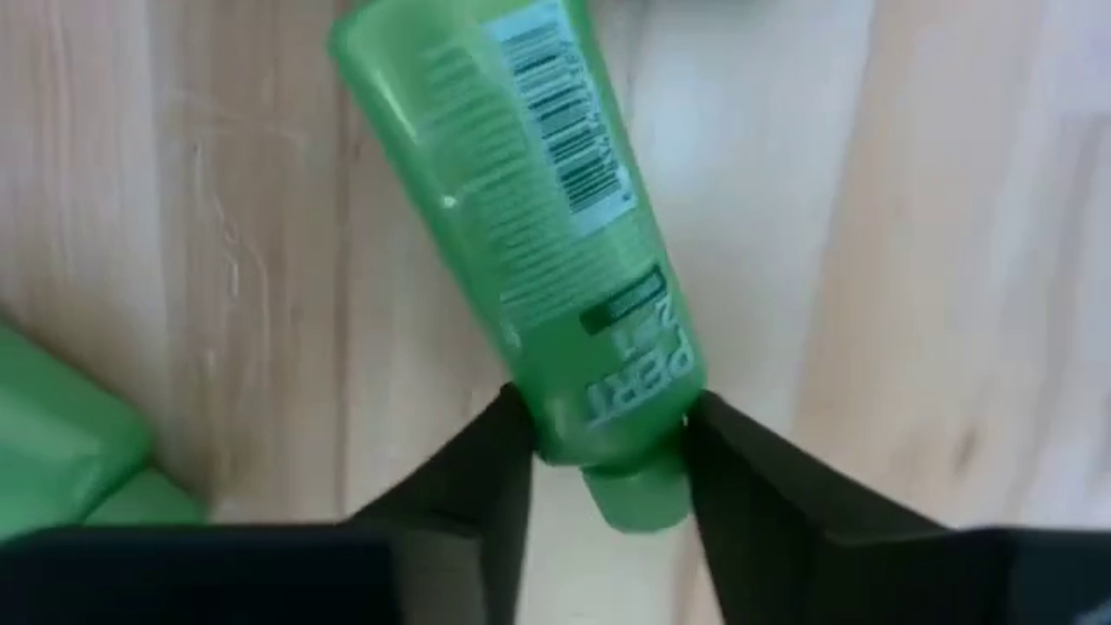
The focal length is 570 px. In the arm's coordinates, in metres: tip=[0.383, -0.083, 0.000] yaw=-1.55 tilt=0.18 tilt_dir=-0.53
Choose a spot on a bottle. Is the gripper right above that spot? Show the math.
Bottle: at (530, 245)
Going straight down, the gripper lands at: (611, 411)
Offset right in the image ~ -0.016 m
Offset up in the image ~ 0.033 m
Image right, in the arm's axes = (cos(yaw), sin(yaw)) = (cos(-1.55), sin(-1.55)) = (0.021, -1.000)
Image up, in the arm's axes = (-sin(yaw), cos(yaw)) = (1.000, 0.021)
Move = offset right * image right + offset up * image up = -0.016 * (0.021, -1.000) + 0.033 * (1.000, 0.021) = (0.033, 0.017) m
New position = tip + move = (0.383, -0.083) + (0.033, 0.017) = (0.416, -0.066) m
Distance to move = sqrt(0.033**2 + 0.017**2) = 0.037 m
Lined up (within 0.02 m)? 0.037 >= 0.02, so no
